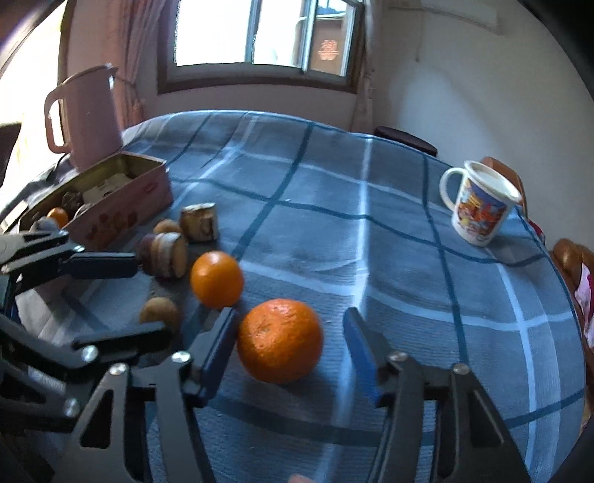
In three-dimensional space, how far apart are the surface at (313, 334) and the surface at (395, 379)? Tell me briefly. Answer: 4.6 cm
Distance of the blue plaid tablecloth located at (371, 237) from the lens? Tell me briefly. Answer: Looks like 21.3 cm.
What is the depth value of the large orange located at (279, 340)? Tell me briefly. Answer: Around 9.5 cm.
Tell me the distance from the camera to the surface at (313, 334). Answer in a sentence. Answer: The camera is 10.0 cm from the surface at (313, 334).
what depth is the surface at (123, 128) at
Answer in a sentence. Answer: The camera is 71.2 cm from the surface at (123, 128).
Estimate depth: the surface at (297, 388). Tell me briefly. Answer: Close to 11.4 cm.
